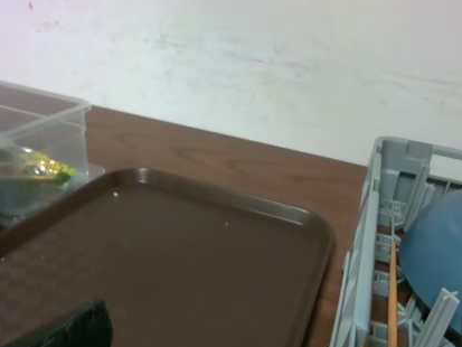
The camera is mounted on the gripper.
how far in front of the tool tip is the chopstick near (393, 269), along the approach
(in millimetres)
About 206 millimetres
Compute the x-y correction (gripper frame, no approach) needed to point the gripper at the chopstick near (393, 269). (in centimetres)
Right: 10.1 centimetres, down: 12.9 centimetres
